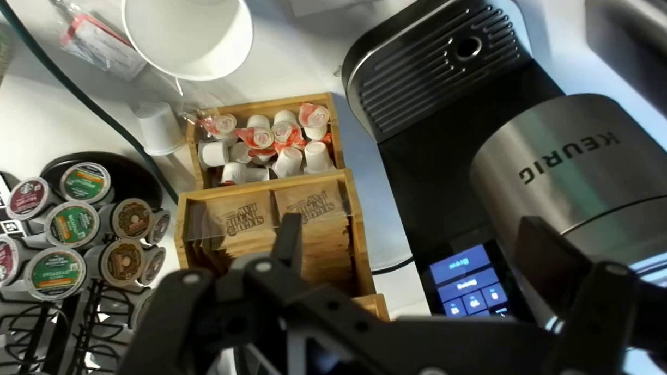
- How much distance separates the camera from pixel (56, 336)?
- Roughly 37.7 cm.
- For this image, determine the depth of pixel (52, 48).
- Roughly 39.4 cm.
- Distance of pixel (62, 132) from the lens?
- Roughly 46.9 cm.
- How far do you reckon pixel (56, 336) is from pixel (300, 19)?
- Roughly 38.9 cm.
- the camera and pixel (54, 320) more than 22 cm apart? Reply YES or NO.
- YES.
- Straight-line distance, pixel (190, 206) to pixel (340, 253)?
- Roughly 15.7 cm.
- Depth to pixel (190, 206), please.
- Roughly 38.3 cm.
